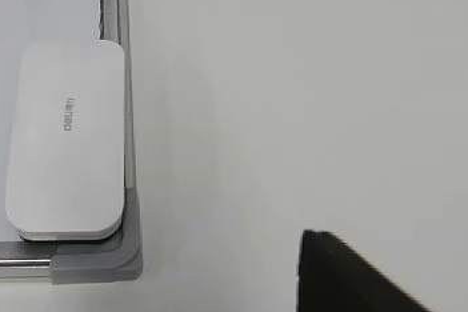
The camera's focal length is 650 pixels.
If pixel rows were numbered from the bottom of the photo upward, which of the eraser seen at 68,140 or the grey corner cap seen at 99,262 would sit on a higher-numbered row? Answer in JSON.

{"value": "the eraser"}

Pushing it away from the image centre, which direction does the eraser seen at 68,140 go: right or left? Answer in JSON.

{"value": "left"}

